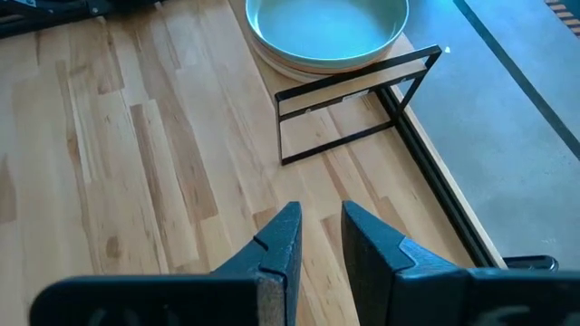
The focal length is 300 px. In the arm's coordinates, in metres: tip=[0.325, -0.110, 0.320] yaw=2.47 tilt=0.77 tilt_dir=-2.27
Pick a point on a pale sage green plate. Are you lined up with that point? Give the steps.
Pale sage green plate: pixel (327, 26)
Where the gripper would land if lowered straight down: (297, 270)
Error right in the image ≈ 0.030 m
Error up in the image ≈ 0.259 m
Image right, in the arm's axes = (cos(yaw), sin(yaw)) = (cos(2.47), sin(2.47)) = (-0.783, 0.622)
Image up, in the arm's axes = (-sin(yaw), cos(yaw)) = (-0.622, -0.783)
Move = error right × image right + error up × image up = 0.030 × (-0.783, 0.622) + 0.259 × (-0.622, -0.783) = (-0.185, -0.184) m
Target = tip + move = (0.325, -0.110) + (-0.185, -0.184) = (0.140, -0.294) m
Length of the move = √((-0.185)² + (-0.184)²) = 0.261 m
Lined up (within 0.02 m)? 0.261 ≥ 0.02, so no
